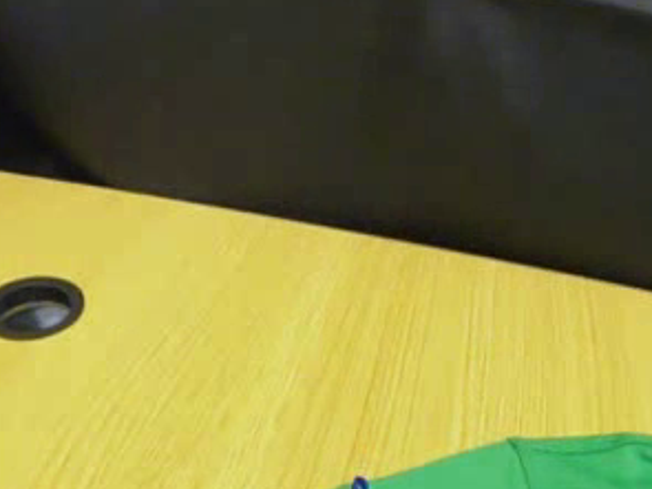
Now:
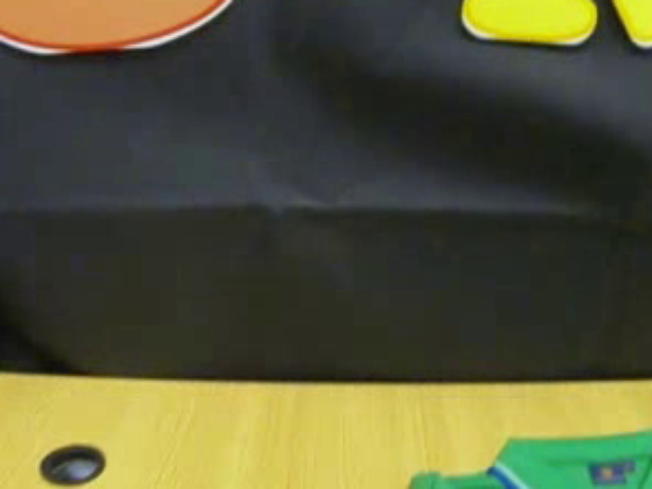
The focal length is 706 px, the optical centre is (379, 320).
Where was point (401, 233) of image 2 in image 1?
[615, 47]
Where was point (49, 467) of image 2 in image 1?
[6, 303]
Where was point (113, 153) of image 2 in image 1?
out of view
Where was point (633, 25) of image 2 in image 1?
out of view
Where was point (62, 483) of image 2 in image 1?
[20, 328]
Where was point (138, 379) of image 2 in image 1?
[175, 200]
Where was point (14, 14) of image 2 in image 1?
out of view
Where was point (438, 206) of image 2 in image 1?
out of view
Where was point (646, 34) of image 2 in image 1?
out of view
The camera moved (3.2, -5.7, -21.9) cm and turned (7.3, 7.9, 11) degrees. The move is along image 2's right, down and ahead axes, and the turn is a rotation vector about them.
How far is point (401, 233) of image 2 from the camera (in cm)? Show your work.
Match in image 1: (615, 47)
Lens distortion: too large to triangulate
Estimated depth ≈ 60.1 cm
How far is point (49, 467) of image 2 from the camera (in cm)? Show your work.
Match in image 1: (6, 303)
Lens distortion: too large to triangulate
Estimated depth ≈ 51.1 cm
